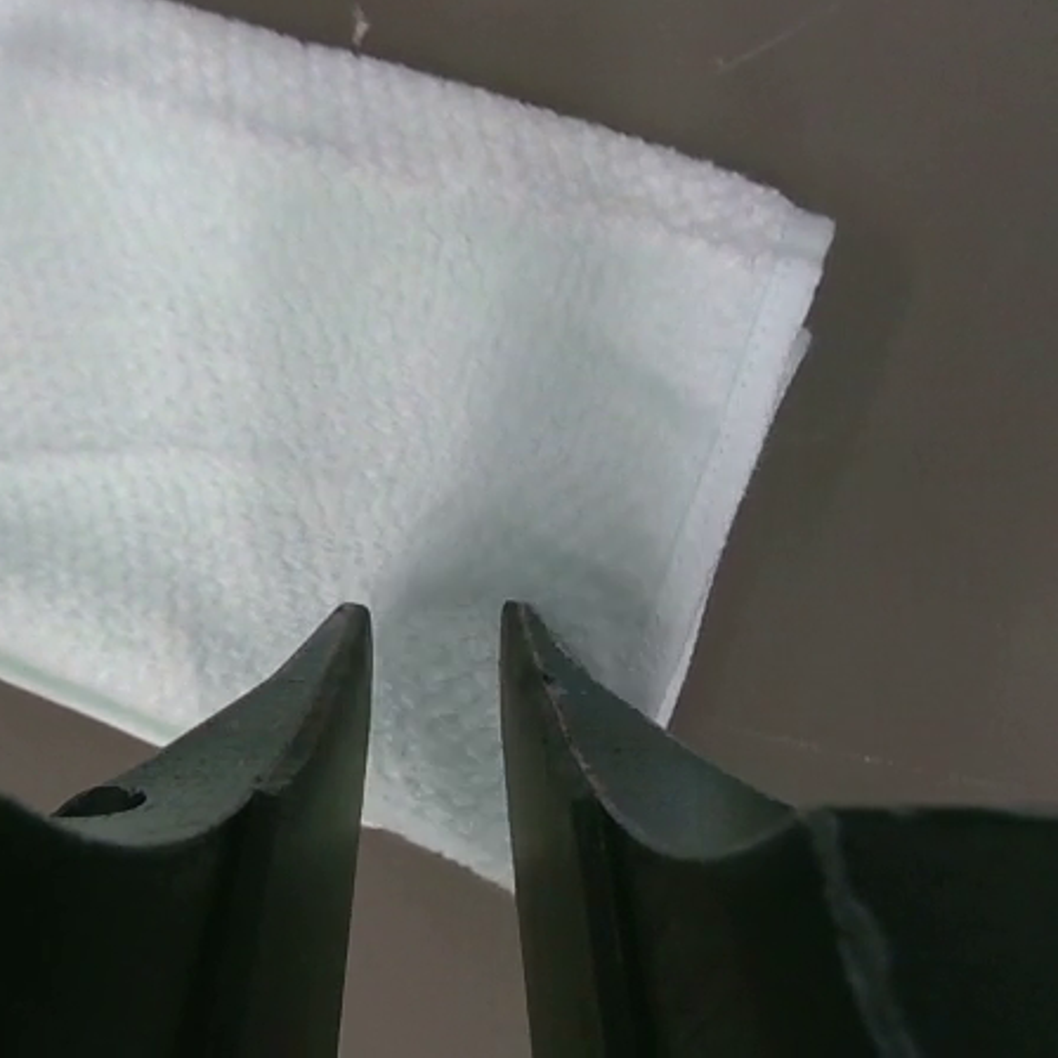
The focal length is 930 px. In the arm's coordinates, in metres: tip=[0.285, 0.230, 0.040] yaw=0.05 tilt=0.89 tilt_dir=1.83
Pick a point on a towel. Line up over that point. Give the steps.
Towel: pixel (152, 331)
Going straight down, the gripper lands at: (453, 614)
Gap right in the image ≈ -0.057 m
Gap up in the image ≈ 0.051 m
Image right, in the arm's axes = (cos(yaw), sin(yaw)) = (cos(0.05), sin(0.05)) = (0.999, 0.050)
Image up, in the arm's axes = (-sin(yaw), cos(yaw)) = (-0.050, 0.999)
Move = gap right × image right + gap up × image up = -0.057 × (0.999, 0.050) + 0.051 × (-0.050, 0.999) = (-0.059, 0.048) m
New position = tip + move = (0.285, 0.230) + (-0.059, 0.048) = (0.226, 0.278) m
Distance to move = √((-0.059)² + 0.048²) = 0.076 m
Lined up before the move (within 0.02 m)? 0.076 ≥ 0.02, so no
